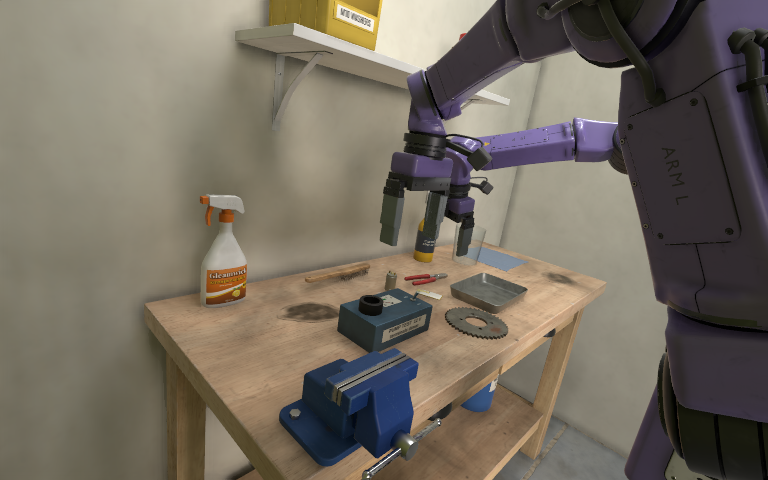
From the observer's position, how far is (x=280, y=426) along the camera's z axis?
0.600m

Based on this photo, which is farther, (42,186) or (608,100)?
(608,100)

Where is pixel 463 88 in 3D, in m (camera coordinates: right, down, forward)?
(0.090, -0.172, 0.440)

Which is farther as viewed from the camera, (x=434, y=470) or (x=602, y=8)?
(x=434, y=470)

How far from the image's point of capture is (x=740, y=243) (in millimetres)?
216

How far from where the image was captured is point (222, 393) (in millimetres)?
651

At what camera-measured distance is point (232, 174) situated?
0.974 meters

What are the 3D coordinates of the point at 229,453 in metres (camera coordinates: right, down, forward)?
(-0.490, 0.677, 1.228)

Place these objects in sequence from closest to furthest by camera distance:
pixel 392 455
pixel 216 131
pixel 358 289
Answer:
pixel 392 455, pixel 216 131, pixel 358 289

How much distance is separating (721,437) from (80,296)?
40.30 inches

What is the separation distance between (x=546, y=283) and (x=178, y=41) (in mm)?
1353

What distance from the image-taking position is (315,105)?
1089 mm

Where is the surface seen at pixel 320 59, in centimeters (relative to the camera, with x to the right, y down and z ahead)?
(-15.9, -45.2, 96.9)

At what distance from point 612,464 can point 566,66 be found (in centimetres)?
190.7

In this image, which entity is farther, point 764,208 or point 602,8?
point 602,8

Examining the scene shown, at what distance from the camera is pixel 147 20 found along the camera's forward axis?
76.2cm

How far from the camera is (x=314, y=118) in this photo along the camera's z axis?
1099mm

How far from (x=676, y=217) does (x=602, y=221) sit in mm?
1812

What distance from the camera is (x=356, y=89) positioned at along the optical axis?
1.176 m

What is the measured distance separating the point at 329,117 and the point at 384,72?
0.212 metres

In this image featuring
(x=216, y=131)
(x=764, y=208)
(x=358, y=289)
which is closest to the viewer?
(x=764, y=208)

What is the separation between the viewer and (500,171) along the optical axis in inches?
77.94

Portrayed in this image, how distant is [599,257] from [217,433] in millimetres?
1765
